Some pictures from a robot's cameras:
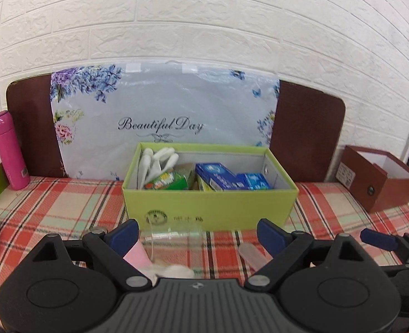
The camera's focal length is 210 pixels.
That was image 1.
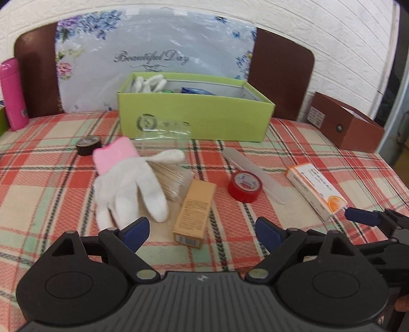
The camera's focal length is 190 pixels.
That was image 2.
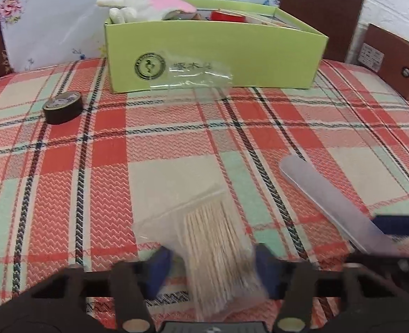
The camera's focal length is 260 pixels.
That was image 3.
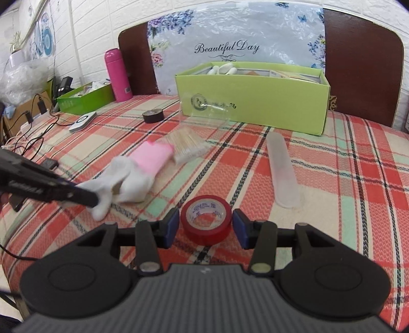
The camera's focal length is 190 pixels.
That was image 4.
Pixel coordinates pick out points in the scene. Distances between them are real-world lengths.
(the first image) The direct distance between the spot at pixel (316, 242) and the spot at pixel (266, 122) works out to 14.8 inches.
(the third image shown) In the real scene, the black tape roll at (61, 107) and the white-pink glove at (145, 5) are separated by 7.4 inches, point to point.
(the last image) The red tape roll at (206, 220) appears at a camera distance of 6.9 inches.
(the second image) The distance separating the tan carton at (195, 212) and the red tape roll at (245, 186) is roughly 3.4 inches.
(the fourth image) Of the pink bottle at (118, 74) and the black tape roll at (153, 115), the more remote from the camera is the pink bottle.
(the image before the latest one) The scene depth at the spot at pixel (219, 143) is 9.8 inches.
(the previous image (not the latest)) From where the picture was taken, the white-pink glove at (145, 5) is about 12.2 inches away.
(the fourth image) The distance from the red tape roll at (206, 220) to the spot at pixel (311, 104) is 9.1 inches.
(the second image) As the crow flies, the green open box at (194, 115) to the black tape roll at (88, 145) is 7.3 inches.
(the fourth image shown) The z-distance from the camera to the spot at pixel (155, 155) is 9.8 inches.
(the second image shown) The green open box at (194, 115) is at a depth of 12.4 inches.
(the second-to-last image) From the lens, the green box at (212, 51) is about 11.3 inches away.
